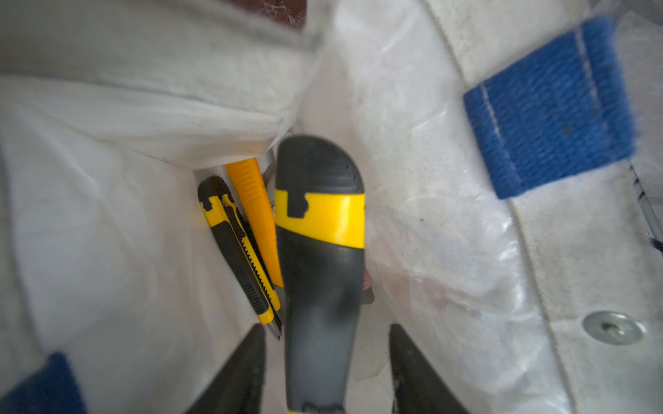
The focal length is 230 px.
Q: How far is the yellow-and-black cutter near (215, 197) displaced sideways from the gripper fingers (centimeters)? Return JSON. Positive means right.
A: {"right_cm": -10.5}
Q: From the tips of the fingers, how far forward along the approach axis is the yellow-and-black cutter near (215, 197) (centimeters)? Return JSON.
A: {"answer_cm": 13.2}
